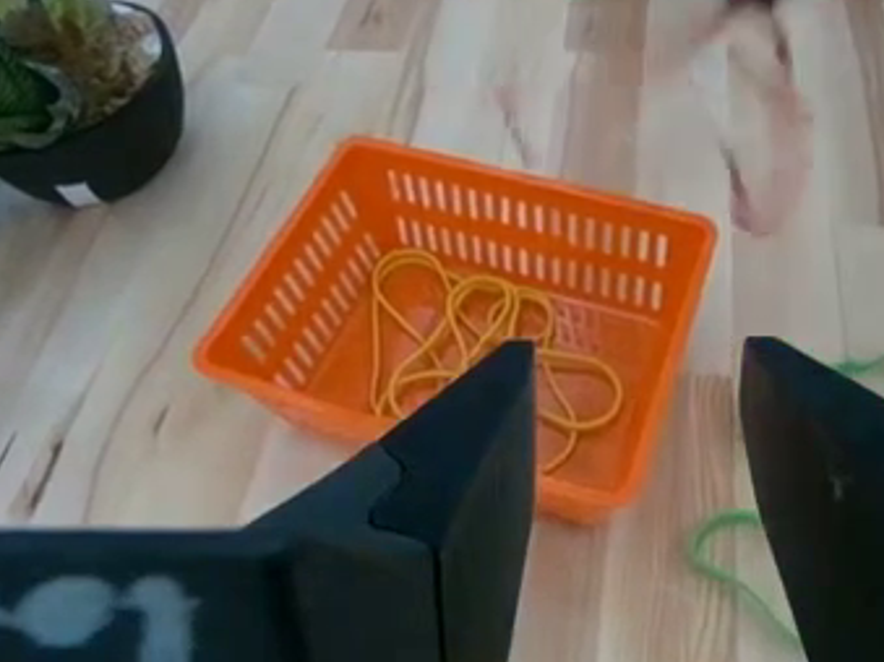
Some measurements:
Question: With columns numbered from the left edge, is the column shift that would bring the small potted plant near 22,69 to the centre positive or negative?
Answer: Positive.

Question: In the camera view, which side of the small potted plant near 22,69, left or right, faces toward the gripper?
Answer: Right.

